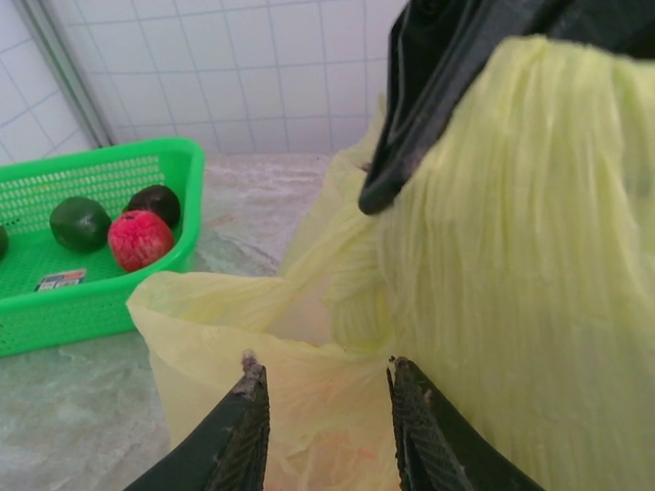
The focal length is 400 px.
the green basket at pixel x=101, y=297 sideways distance from gripper (mm; positive means left): +196
estimated depth of the green basket (mm): 343
